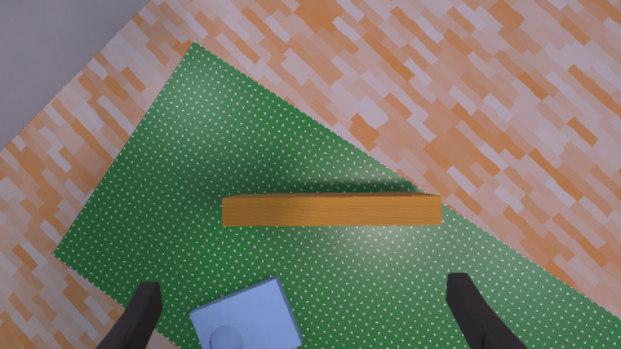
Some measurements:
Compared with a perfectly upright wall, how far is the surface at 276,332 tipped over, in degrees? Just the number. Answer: 90
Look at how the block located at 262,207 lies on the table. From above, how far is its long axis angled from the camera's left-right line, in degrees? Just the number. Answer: 1
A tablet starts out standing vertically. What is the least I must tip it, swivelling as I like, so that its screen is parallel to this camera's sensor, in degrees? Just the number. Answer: 88
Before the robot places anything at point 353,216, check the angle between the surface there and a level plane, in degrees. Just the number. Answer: 0
